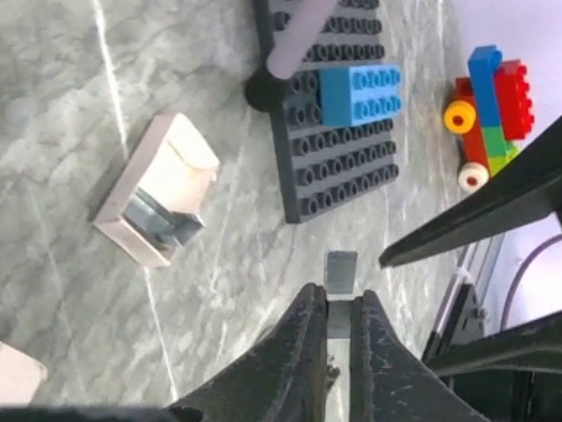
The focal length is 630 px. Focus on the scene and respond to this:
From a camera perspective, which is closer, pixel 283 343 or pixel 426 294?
pixel 283 343

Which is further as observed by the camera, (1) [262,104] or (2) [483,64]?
(2) [483,64]

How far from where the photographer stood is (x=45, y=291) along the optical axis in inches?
8.75

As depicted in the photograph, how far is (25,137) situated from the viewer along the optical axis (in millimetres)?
218

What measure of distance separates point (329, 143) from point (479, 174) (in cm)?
26.6

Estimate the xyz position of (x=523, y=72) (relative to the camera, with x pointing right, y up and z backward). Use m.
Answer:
(0.211, 0.121, -0.527)

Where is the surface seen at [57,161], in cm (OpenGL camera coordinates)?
(-7.5, 1.7, -22.8)

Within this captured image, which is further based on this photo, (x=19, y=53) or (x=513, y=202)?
(x=19, y=53)

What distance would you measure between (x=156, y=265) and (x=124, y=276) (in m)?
0.013

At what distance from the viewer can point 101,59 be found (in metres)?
0.244

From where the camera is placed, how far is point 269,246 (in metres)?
0.329

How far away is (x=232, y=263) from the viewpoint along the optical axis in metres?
0.304

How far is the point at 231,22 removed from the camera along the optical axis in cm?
30.8

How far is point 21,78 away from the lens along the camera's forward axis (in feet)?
0.714

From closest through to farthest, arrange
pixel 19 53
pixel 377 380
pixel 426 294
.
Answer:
pixel 377 380 < pixel 19 53 < pixel 426 294

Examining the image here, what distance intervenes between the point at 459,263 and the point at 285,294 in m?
0.295

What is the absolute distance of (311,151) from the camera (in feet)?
1.129

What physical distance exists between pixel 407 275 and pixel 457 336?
113 millimetres

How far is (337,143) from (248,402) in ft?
0.983

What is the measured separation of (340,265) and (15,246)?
117mm

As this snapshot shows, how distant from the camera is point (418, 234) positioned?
211 millimetres

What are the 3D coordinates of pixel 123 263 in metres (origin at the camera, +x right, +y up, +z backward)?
(-0.059, -0.020, -0.249)

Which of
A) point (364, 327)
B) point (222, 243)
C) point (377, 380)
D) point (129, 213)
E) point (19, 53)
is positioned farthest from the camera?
point (222, 243)
